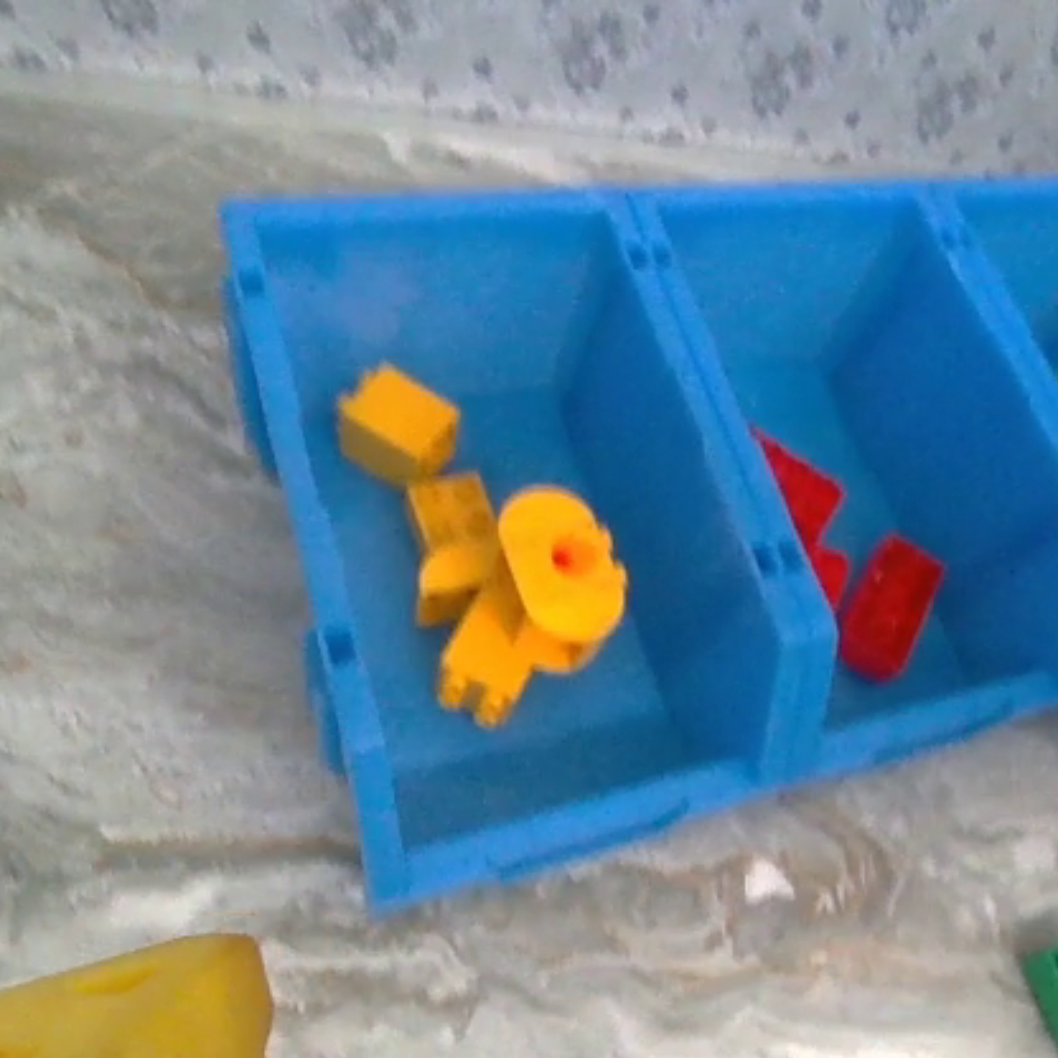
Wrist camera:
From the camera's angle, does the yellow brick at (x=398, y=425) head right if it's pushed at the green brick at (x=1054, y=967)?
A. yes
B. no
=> A
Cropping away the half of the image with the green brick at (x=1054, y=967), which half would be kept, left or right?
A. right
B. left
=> B
